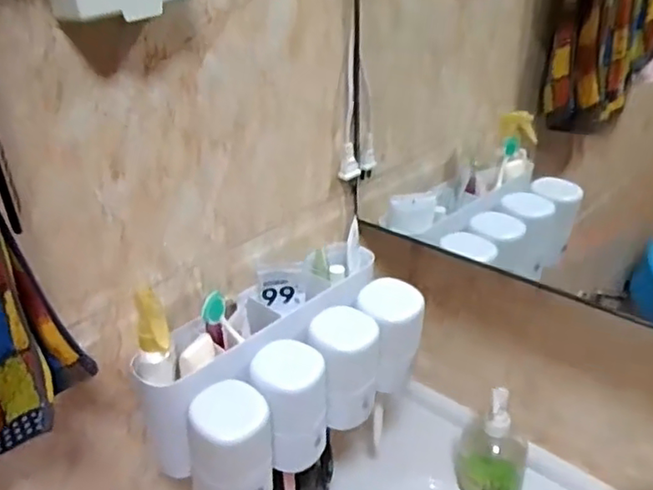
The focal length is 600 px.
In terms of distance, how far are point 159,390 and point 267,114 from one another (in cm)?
27.5

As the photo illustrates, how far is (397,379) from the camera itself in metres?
0.64

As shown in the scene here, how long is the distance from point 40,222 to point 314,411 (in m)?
0.30

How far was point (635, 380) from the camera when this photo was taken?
708 millimetres

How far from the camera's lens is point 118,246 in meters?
0.50

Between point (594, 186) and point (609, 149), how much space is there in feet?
0.24

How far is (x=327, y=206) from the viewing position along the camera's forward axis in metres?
0.68

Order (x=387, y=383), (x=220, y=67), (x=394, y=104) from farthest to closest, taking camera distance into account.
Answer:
1. (x=394, y=104)
2. (x=387, y=383)
3. (x=220, y=67)

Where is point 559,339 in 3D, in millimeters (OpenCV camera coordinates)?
(276, 113, 755)

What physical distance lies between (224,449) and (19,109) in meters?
0.30

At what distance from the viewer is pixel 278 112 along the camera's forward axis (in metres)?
0.58

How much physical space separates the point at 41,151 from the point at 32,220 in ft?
0.17

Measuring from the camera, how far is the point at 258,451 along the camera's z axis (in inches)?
20.00

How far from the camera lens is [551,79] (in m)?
0.89

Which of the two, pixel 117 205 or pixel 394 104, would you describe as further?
pixel 394 104

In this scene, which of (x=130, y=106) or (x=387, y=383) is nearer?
(x=130, y=106)

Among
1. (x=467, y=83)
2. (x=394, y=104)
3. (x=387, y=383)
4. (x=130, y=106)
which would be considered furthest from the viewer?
(x=467, y=83)

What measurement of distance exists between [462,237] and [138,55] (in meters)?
0.42

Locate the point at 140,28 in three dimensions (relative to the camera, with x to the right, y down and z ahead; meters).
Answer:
(-0.141, -0.164, 0.444)

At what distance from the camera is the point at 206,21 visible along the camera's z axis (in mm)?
490

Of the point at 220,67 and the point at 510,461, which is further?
the point at 510,461

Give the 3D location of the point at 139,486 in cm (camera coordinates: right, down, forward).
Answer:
(-19.6, 25.2, 60.4)

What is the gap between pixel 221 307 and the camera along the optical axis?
1.757 feet
